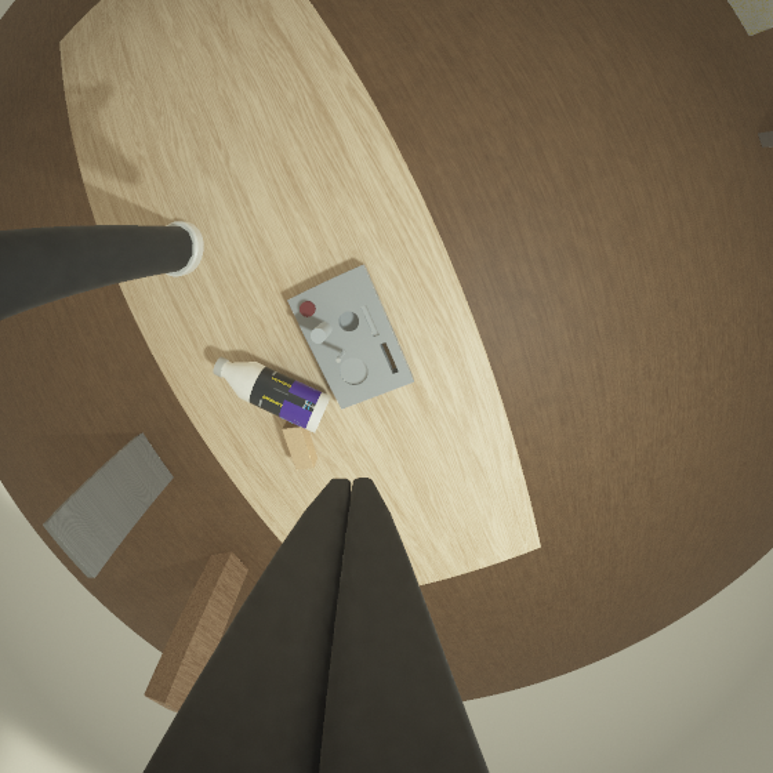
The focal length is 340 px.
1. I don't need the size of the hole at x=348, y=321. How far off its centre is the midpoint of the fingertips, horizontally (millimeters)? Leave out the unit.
60
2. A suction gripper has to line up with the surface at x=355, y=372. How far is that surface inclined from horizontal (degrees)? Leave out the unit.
0
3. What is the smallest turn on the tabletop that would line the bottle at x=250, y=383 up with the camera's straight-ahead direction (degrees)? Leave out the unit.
69
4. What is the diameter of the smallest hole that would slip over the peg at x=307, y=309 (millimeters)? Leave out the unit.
22
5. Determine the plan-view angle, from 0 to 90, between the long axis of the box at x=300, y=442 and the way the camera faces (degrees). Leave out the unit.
14
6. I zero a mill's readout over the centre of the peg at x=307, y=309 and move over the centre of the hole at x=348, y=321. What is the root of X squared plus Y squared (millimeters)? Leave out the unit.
61
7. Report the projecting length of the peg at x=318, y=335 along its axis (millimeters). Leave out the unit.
42
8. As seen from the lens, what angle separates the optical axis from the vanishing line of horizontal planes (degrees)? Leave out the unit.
68
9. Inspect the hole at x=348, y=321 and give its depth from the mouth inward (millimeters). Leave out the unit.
14
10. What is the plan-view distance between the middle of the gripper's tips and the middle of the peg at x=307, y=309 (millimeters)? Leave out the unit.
114
